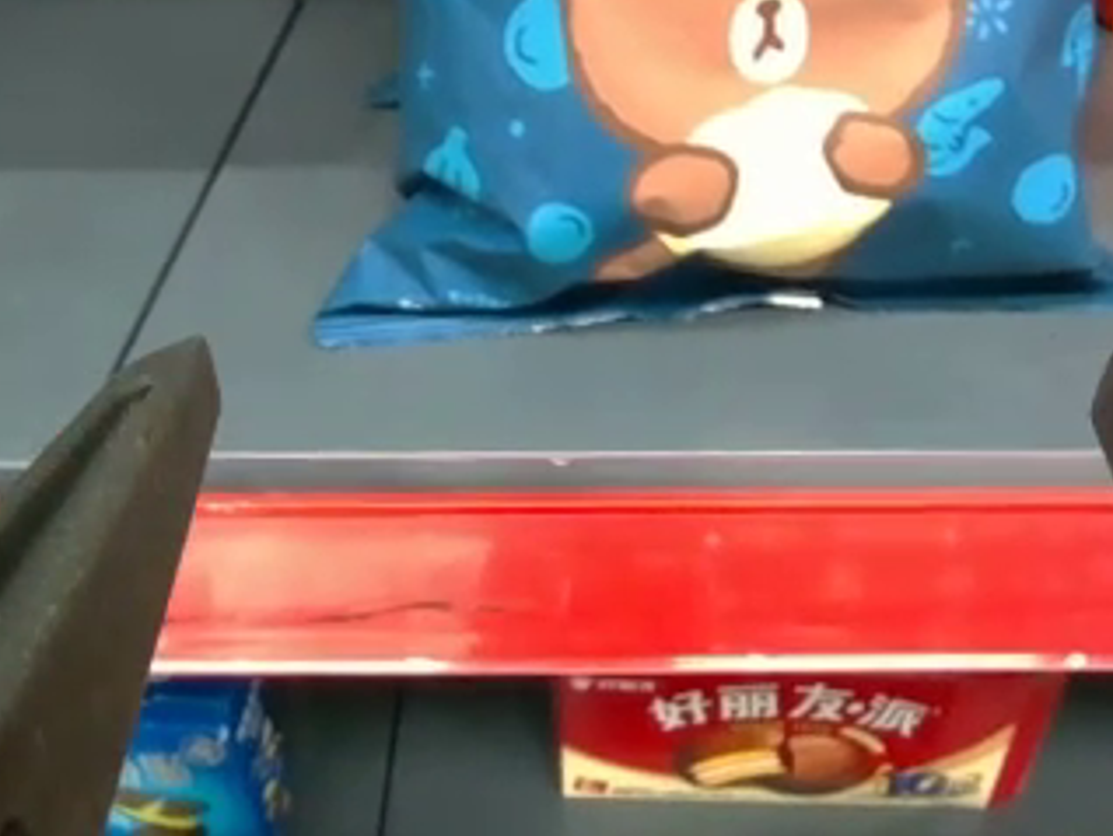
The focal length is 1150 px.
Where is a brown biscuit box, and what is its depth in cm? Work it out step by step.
Pixel: (747, 736)
Endpoints: (561, 741), (1041, 741)
Size in the image = 1041 − 561 = 480 px
True size ≈ 27.0 cm
Distance = focal length × true size ÷ size in the image = 1150 × 27.0 ÷ 480 = 64.7 cm
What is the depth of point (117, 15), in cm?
45.7
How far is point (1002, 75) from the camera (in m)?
0.27
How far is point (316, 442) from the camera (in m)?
0.26
